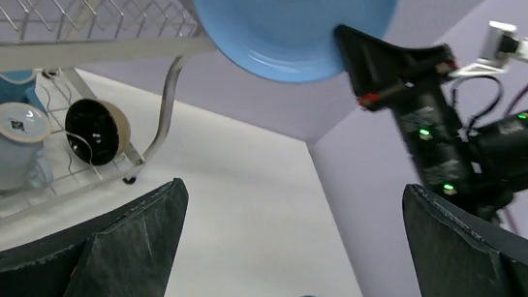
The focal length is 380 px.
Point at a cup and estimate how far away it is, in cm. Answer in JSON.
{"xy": [24, 125], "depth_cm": 49.5}
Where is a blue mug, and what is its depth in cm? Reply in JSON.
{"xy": [17, 84], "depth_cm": 50.8}
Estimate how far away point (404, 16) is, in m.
0.96
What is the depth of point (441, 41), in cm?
106.3
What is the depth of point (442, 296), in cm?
10.7
